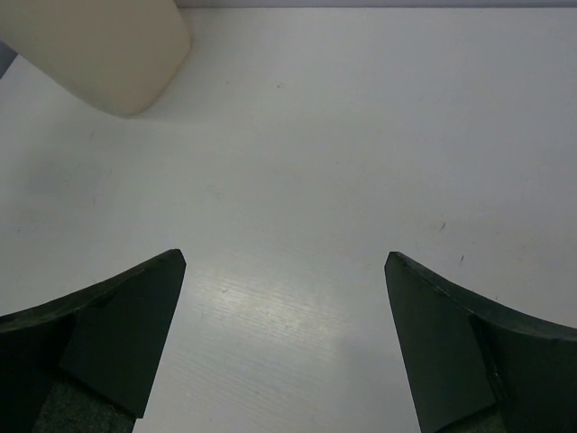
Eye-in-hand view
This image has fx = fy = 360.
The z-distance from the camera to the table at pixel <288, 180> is 414 millimeters.
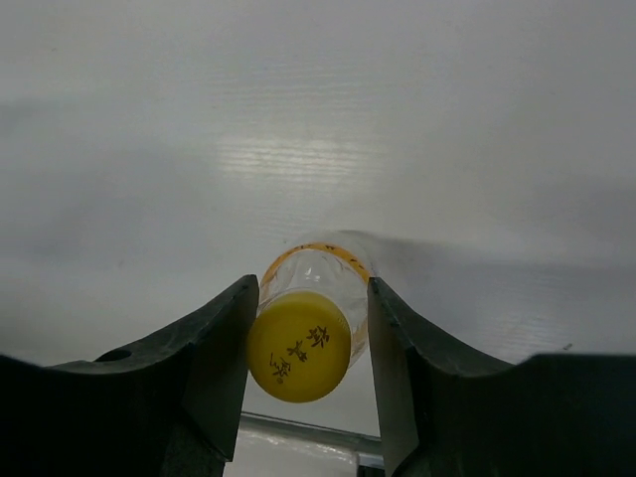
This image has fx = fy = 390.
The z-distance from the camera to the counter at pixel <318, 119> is 261 millimeters.
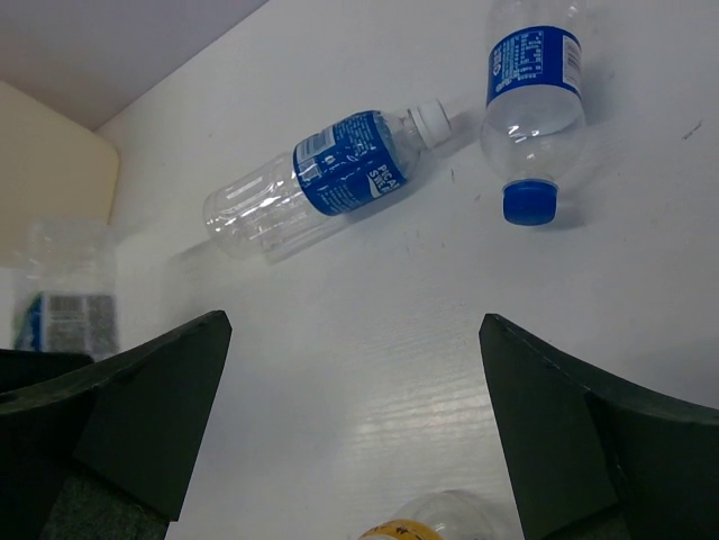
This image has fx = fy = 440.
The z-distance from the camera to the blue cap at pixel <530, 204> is 256 millimeters.
